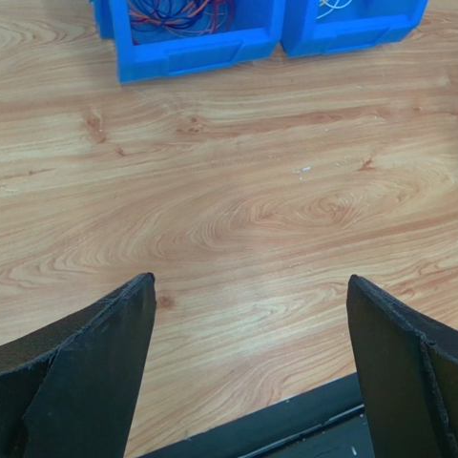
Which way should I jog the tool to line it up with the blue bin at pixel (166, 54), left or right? Pretty sure it's left.
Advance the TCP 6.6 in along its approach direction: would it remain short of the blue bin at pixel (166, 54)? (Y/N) Y
